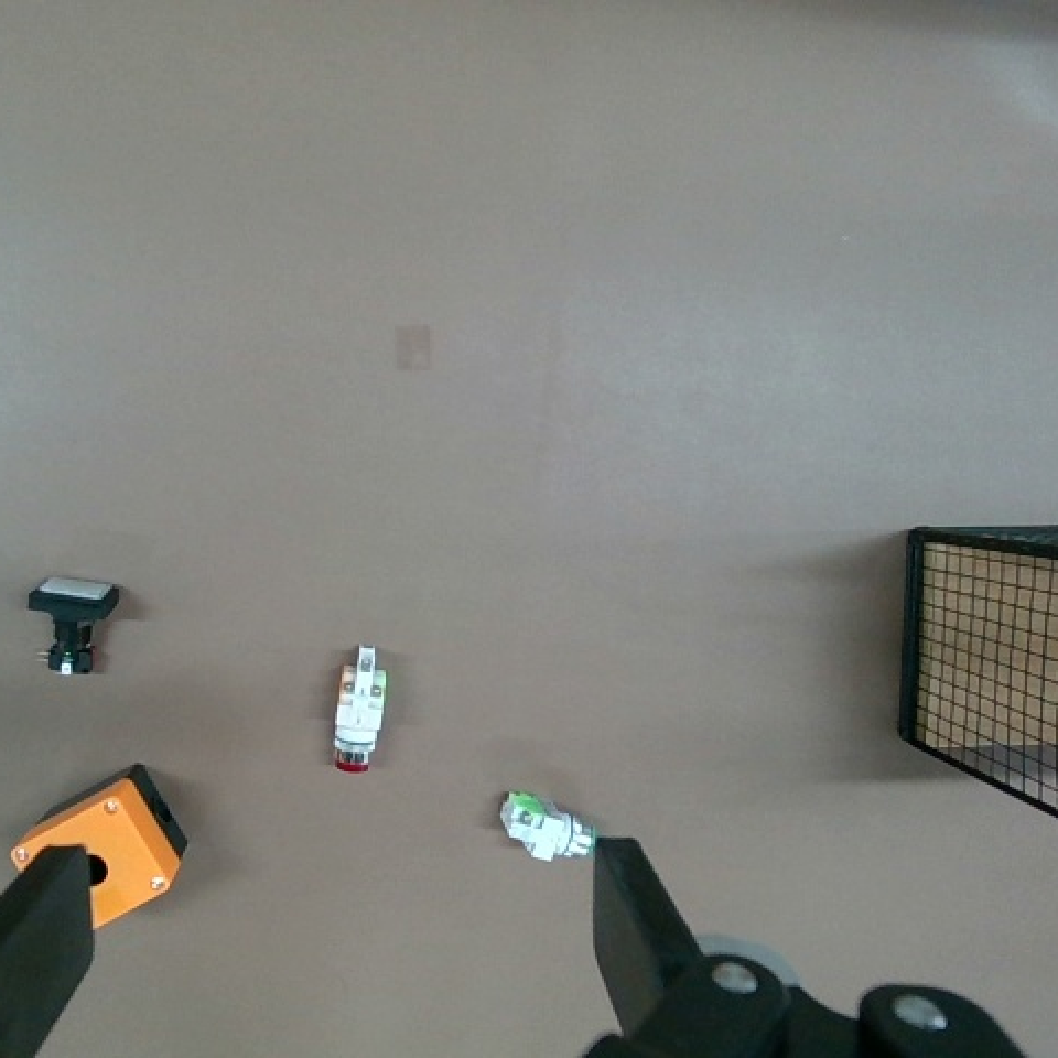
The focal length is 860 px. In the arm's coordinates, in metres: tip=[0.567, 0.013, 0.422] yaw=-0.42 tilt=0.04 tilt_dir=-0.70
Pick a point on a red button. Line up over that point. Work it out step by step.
Red button: pixel (358, 706)
Going straight down, the gripper lands at: (360, 566)
Offset right in the image ≈ -0.003 m
Offset up in the image ≈ -0.088 m
Image right, in the arm's axes = (cos(yaw), sin(yaw)) = (cos(-0.42), sin(-0.42)) = (0.913, -0.408)
Image up, in the arm's axes = (-sin(yaw), cos(yaw)) = (0.408, 0.913)
Move = offset right × image right + offset up × image up = -0.003 × (0.913, -0.408) + (-0.088) × (0.408, 0.913) = (-0.039, -0.079) m
Target = tip + move = (0.567, 0.013) + (-0.039, -0.079) = (0.528, -0.066) m
Distance to move = √((-0.039)² + (-0.079)²) = 0.088 m
Lined up before the move (within 0.02 m)? 0.088 ≥ 0.02, so no
